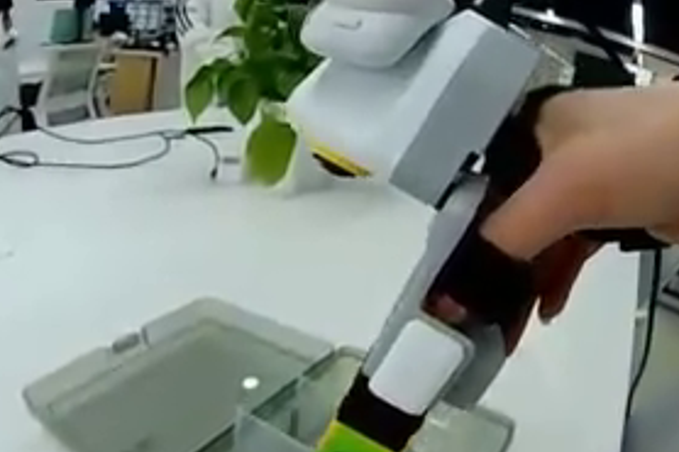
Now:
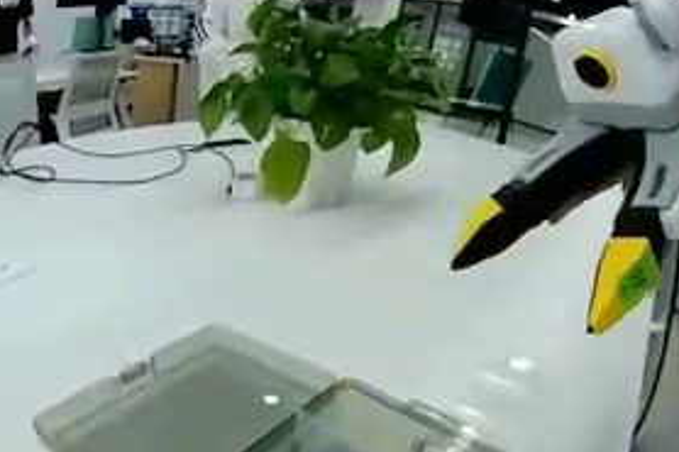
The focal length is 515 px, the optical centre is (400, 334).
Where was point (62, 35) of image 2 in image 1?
[41, 27]
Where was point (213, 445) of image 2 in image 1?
[209, 414]
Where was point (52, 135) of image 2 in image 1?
[32, 125]
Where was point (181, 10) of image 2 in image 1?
[160, 5]
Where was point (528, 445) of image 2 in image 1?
[530, 411]
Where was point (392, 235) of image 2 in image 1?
[378, 218]
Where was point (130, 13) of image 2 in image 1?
[109, 7]
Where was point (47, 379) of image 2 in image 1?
[36, 354]
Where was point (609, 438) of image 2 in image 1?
[603, 410]
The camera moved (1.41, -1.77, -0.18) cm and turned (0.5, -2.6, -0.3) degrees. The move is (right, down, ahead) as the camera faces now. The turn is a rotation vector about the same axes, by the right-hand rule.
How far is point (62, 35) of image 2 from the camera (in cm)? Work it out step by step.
In image 1: (41, 27)
Lens distortion: too large to triangulate
Estimated depth ≈ 258.4 cm
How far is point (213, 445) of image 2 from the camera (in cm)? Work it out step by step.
In image 1: (209, 414)
Lens distortion: too large to triangulate
Estimated depth ≈ 26.7 cm
